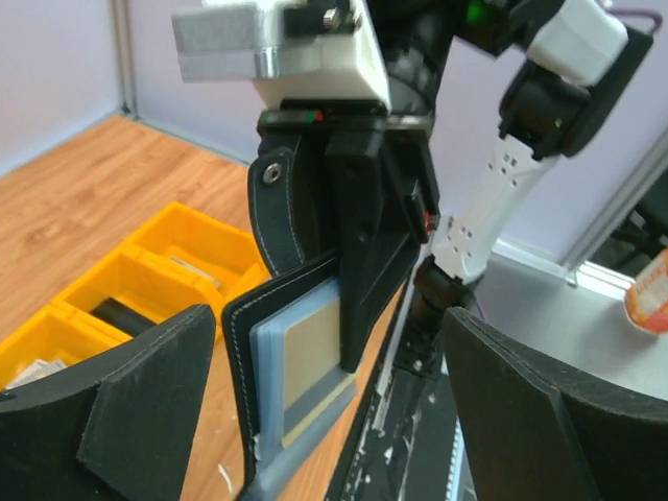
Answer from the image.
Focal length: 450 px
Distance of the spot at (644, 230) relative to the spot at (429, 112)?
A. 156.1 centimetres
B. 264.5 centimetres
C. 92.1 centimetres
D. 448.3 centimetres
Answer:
B
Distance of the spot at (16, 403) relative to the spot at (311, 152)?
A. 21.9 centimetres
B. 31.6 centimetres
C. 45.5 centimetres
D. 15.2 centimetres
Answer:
D
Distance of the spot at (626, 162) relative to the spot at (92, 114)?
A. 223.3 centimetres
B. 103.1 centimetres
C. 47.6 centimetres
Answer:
B
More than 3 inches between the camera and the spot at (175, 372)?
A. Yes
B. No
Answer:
A
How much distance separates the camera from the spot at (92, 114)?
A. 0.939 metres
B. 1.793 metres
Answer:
A
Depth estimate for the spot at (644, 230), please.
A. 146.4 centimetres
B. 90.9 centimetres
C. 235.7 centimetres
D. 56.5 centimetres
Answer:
C
